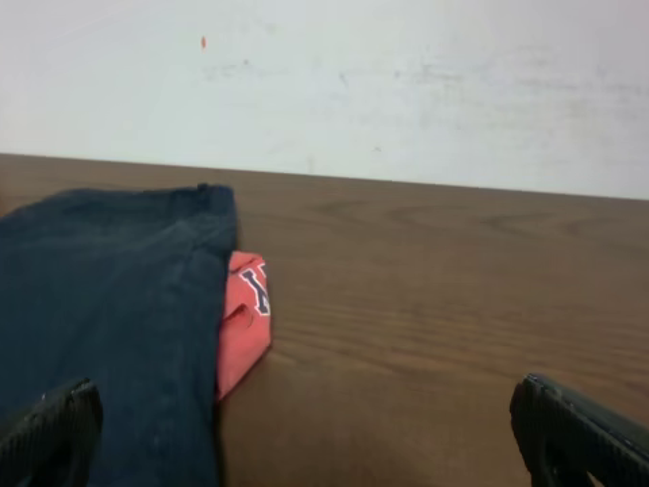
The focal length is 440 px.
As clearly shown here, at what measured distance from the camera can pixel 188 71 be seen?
56.1 centimetres

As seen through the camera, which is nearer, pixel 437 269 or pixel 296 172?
pixel 437 269

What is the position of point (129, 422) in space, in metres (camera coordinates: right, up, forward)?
(-0.108, -0.099, 0.237)

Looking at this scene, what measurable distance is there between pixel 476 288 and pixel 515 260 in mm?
76

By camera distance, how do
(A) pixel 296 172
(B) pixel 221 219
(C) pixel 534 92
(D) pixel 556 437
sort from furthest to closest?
(A) pixel 296 172 > (C) pixel 534 92 > (B) pixel 221 219 > (D) pixel 556 437

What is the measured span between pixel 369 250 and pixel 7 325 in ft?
1.037

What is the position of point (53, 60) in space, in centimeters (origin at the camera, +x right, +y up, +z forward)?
(-36.0, 24.3, 56.4)

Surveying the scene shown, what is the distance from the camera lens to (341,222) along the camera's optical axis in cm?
50.7

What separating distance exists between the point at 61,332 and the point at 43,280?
0.059m

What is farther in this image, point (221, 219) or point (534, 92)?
point (534, 92)

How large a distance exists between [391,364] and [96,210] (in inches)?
13.71

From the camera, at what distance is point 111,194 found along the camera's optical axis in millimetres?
499

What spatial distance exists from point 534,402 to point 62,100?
68.6 cm

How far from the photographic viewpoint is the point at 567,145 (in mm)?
574

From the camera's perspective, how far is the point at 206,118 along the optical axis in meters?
0.590

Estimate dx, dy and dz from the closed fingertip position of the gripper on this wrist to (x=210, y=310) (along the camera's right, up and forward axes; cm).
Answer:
(-7.2, -1.1, 19.4)

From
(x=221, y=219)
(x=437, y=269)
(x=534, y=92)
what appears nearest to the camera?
(x=221, y=219)

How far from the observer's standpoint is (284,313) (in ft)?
1.205

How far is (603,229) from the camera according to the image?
0.527m

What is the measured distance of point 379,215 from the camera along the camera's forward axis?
1.722 ft

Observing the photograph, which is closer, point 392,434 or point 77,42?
point 392,434

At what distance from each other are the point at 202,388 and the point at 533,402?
205mm

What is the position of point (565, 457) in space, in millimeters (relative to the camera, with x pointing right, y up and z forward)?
(43, -38, 79)

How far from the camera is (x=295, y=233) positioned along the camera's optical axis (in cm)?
48.1

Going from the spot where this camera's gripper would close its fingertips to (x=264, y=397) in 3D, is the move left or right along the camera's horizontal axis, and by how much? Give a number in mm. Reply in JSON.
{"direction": "left", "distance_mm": 37}

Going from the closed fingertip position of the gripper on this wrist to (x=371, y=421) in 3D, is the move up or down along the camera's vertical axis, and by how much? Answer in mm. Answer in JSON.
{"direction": "down", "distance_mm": 81}

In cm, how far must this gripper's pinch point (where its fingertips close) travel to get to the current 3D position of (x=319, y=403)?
21.0
